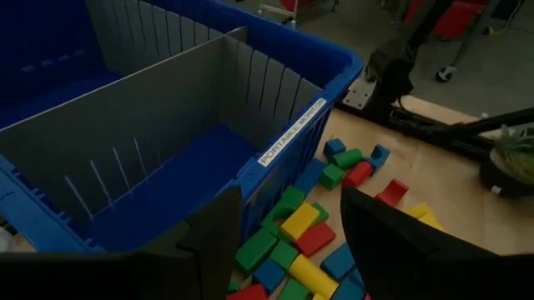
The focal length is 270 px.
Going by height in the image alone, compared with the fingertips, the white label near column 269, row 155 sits higher.
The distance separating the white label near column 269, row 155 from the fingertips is 0.138 m.
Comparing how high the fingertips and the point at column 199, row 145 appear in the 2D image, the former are lower.
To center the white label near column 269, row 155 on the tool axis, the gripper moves 0.010 m to the left and 0.031 m down.
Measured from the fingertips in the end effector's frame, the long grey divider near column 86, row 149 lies 0.230 m to the left, 0.051 m down and 0.206 m forward.
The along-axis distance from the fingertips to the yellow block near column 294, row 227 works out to 0.234 m.
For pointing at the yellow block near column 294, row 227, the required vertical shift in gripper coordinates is down.
